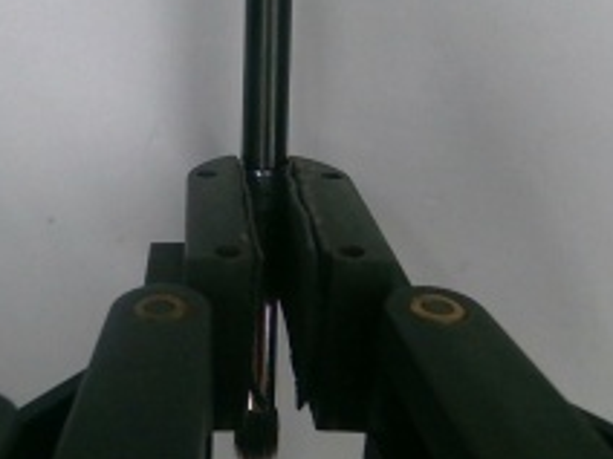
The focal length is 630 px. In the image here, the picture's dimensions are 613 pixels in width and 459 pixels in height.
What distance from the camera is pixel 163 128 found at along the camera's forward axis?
11.7cm

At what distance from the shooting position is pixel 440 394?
0.06 metres

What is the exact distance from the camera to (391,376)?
7.4 cm

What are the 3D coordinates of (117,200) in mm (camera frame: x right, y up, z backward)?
(-37, 6, -118)

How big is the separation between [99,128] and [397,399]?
0.07 m

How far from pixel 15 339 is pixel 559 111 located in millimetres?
116

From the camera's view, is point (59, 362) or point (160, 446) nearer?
point (160, 446)

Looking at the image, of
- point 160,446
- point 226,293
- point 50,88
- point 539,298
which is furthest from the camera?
point 539,298

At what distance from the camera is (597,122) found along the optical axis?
132mm

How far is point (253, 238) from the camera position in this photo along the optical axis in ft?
0.27

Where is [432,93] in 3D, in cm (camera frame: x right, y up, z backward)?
(2.4, 2.6, -12.5)

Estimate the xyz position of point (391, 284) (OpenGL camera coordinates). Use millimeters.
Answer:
(10, -7, -81)

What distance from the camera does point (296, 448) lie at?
128 millimetres

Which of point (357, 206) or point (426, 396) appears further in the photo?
point (357, 206)

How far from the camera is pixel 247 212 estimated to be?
0.09 metres

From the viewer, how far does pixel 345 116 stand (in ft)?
0.40

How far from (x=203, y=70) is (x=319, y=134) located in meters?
0.03

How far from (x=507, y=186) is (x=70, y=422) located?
101 millimetres

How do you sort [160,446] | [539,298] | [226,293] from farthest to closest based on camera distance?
[539,298] > [226,293] > [160,446]

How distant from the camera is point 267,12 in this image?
89 millimetres

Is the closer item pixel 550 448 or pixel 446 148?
pixel 550 448

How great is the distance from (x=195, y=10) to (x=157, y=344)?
0.237 ft

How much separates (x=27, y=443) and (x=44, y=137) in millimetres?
69
